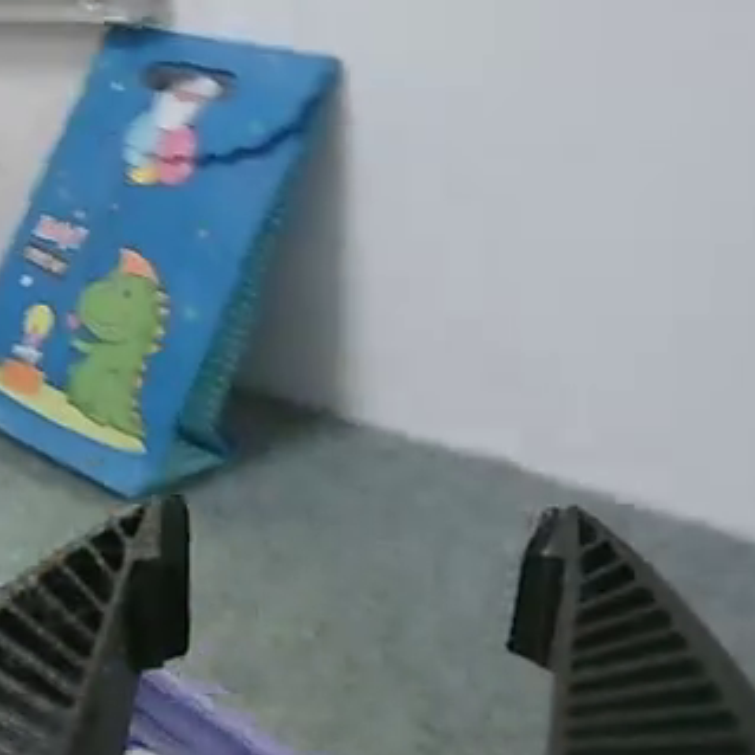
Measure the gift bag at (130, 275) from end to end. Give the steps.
True span ≈ 26.6 cm
Edge pixels: (71, 467), (204, 38)
Span in the image = √((204 − 71)² + (467 − 38)²) = 449 px
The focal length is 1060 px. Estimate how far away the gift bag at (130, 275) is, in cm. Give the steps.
Distance = focal length × true span / span in the image = 1060 × 26.6 / 449 = 62.8 cm
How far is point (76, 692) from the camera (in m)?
0.095
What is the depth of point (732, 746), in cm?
8.4
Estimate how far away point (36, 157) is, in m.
0.819
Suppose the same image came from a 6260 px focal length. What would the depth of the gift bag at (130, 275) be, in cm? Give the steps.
Distance = focal length × true span / span in the image = 6260 × 26.6 / 449 = 370.9 cm
